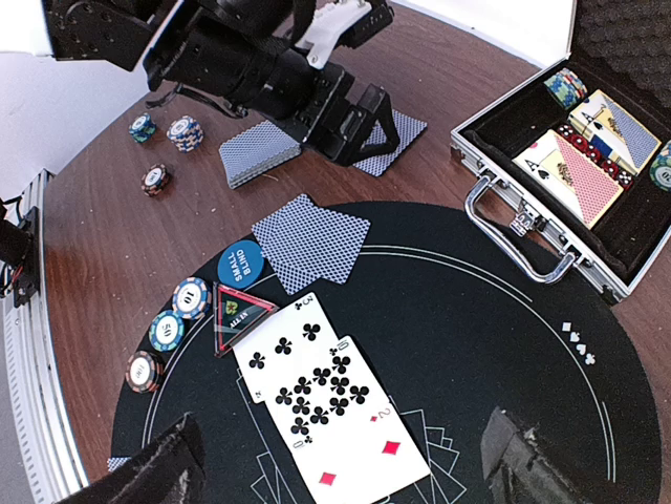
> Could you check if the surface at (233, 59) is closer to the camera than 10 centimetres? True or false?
false
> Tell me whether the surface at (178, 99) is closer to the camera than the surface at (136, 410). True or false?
false
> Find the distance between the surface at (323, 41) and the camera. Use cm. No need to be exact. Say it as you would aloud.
twenty-four centimetres
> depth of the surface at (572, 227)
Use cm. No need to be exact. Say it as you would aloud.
twenty-three centimetres
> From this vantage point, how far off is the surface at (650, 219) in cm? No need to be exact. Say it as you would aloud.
twenty-three centimetres
